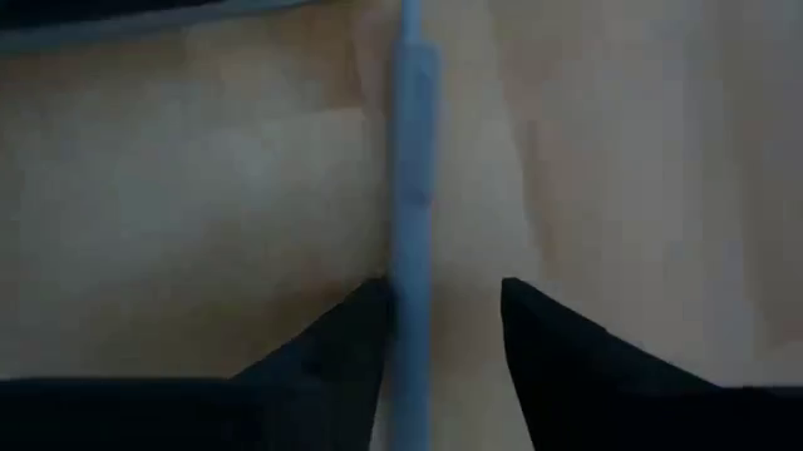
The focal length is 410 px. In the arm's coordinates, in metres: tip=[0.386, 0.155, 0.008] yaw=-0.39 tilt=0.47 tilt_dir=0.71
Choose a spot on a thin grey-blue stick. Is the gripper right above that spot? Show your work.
Thin grey-blue stick: pixel (410, 163)
Where the gripper would land: (436, 294)
Offset right in the image ≈ -0.007 m
Offset up in the image ≈ 0.036 m
Image right, in the arm's axes = (cos(yaw), sin(yaw)) = (cos(-0.39), sin(-0.39)) = (0.925, -0.380)
Image up, in the arm's axes = (-sin(yaw), cos(yaw)) = (0.380, 0.925)
Move = offset right * image right + offset up * image up = -0.007 * (0.925, -0.380) + 0.036 * (0.380, 0.925) = (0.007, 0.036) m
Goal = tip + move = (0.386, 0.155) + (0.007, 0.036) = (0.393, 0.191) m
Distance to move = sqrt(0.007^2 + 0.036^2) = 0.037 m
Lined up (within 0.02 m)? 0.037 >= 0.02, so no
